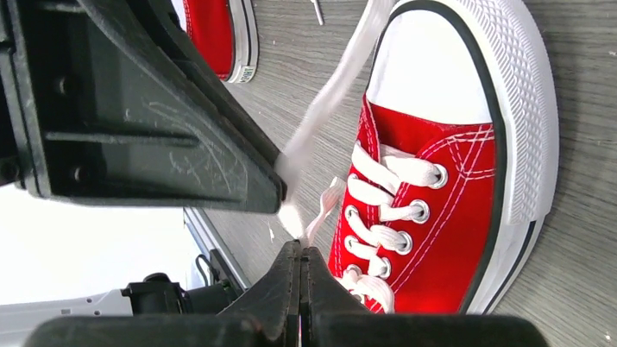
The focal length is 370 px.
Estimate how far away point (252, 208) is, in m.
0.132
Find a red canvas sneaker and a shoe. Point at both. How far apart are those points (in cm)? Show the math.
Red canvas sneaker: pixel (456, 166), depth ≈ 13.9 cm
Shoe: pixel (217, 21), depth ≈ 34.2 cm
Difference in the image plane ≈ 21.0 cm
Depth difference = 34.2 - 13.9 = 20.3 cm
Distance = √(difference in the image plane² + depth difference²) = √(21.0² + 20.3²) = 29.2 cm
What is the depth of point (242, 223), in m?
0.470
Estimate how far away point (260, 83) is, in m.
0.374
